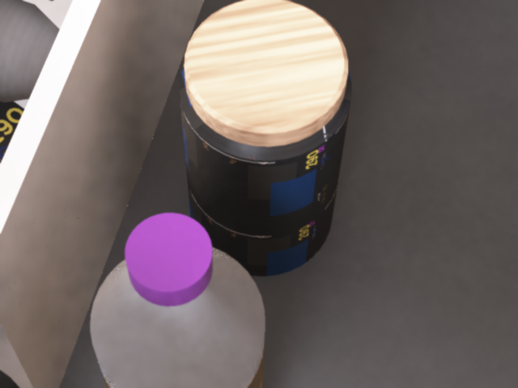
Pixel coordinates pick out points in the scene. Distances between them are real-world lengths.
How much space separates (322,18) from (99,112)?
11.3 centimetres

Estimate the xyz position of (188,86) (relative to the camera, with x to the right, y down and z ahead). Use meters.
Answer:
(-0.030, -0.047, 0.489)

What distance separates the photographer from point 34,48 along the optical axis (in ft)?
1.876

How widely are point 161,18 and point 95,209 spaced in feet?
0.369

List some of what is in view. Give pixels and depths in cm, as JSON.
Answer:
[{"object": "bottle", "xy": [178, 313], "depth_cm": 40.0}]

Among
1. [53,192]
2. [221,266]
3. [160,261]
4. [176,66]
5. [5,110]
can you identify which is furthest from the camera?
[176,66]

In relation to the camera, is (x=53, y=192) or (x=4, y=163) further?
(x=53, y=192)

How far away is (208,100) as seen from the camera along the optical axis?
0.483 meters

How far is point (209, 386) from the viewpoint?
0.424 m

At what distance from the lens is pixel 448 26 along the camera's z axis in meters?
0.690

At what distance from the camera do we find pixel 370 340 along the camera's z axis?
59.2 centimetres

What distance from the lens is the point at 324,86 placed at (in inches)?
19.19

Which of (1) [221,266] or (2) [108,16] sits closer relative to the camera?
(1) [221,266]

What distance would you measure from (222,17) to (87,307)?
0.601 ft

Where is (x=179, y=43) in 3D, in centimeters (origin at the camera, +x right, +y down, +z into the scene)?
(-4.7, -8.8, 65.8)

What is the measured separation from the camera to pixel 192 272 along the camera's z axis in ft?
1.254

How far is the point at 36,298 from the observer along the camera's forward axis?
50.0 cm

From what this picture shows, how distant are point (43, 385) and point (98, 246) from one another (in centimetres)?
8.0
